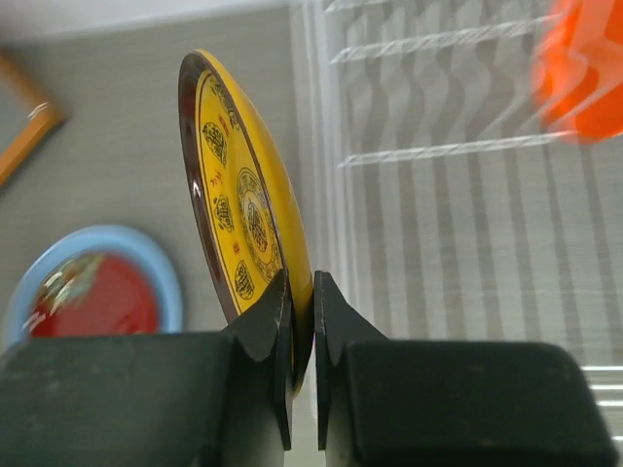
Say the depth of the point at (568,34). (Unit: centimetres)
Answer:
About 32.5 centimetres.
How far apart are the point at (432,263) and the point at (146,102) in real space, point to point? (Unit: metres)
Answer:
I'd say 0.362 metres.
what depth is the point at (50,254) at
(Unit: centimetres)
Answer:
That's 40.4 centimetres.
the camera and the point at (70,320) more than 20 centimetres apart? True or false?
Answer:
true
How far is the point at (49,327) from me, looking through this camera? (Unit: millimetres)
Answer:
The depth is 400 millimetres.
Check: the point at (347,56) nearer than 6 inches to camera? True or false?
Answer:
false
